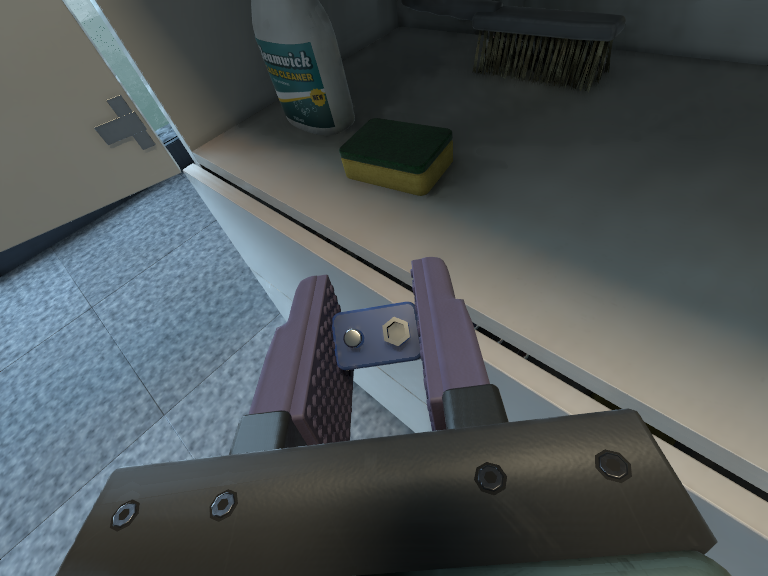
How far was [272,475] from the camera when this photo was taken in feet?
0.210

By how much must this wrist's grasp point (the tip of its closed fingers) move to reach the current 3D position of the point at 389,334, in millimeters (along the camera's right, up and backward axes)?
(3, -6, 21)

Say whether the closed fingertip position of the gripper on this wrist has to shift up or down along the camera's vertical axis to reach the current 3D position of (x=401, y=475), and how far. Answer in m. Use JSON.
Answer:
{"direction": "down", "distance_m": 0.022}

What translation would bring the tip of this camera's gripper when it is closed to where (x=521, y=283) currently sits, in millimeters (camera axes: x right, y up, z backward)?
(99, 11, -135)

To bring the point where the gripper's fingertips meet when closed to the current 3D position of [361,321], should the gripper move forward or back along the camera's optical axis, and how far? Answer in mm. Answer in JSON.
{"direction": "back", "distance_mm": 18}

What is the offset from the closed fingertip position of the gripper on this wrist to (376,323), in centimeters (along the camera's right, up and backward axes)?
(-0.1, -0.3, 1.9)

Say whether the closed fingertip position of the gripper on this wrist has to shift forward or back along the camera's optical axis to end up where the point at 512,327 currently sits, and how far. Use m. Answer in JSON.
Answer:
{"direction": "forward", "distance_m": 0.115}

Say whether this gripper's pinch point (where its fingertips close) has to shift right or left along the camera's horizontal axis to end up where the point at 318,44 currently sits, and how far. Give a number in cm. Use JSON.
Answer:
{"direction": "left", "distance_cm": 6.3}

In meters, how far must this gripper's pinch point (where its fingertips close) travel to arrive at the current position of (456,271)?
0.163

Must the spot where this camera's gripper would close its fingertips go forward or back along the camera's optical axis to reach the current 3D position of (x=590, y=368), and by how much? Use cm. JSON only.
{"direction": "forward", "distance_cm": 8.9}

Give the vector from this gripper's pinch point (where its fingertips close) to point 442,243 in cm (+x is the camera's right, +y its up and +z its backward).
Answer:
(4.9, 4.4, -17.3)

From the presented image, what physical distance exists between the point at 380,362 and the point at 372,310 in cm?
1.6

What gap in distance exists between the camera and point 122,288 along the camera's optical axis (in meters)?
1.113

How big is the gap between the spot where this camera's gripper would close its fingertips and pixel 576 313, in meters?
0.170

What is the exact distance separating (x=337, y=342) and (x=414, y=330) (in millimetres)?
23

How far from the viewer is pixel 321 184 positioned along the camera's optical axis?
386 mm

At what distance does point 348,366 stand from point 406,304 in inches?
0.99

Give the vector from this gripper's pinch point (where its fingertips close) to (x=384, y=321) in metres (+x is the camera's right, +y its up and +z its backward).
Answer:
(0.001, -0.003, 0.019)

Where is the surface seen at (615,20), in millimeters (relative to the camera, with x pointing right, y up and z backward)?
(225, 260, -365)

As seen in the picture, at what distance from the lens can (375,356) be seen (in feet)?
0.362
